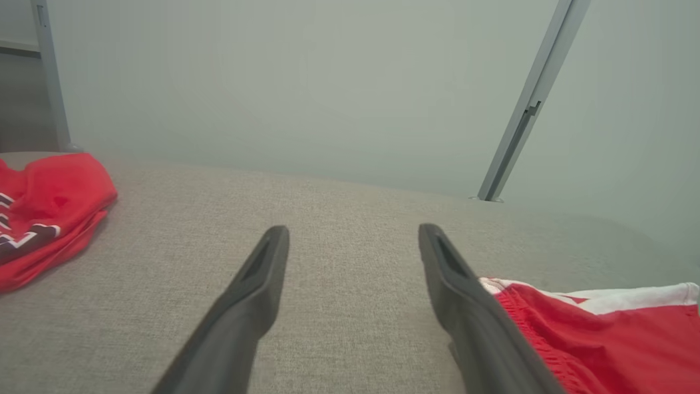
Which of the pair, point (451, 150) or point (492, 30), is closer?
point (492, 30)

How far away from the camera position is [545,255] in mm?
372

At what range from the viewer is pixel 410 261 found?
309mm

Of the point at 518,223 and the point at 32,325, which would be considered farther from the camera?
the point at 518,223

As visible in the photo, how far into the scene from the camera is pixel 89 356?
18.2cm

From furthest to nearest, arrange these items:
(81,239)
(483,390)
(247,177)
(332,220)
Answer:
1. (247,177)
2. (332,220)
3. (81,239)
4. (483,390)

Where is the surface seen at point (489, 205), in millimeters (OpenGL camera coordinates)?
(209, -12, -485)

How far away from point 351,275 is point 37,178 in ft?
0.916

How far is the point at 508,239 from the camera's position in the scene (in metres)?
0.391

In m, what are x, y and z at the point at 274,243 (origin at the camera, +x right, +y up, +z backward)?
(-0.021, -0.013, -0.093)

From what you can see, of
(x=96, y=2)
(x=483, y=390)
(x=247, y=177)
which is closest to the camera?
(x=483, y=390)

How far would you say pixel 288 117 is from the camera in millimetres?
700

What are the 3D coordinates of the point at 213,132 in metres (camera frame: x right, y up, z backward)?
(-0.284, 0.134, -0.698)

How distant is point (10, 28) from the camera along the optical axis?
2067 millimetres

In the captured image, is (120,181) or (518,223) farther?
(518,223)

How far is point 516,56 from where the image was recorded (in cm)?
68.9

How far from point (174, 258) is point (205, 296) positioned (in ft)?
0.167

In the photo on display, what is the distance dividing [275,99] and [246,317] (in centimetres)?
66.0

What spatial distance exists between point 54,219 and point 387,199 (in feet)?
1.086

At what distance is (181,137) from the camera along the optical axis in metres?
0.697

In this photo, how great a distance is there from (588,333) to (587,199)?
2.587 ft

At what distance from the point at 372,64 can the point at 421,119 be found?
0.161 meters

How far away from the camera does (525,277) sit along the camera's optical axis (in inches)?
12.58
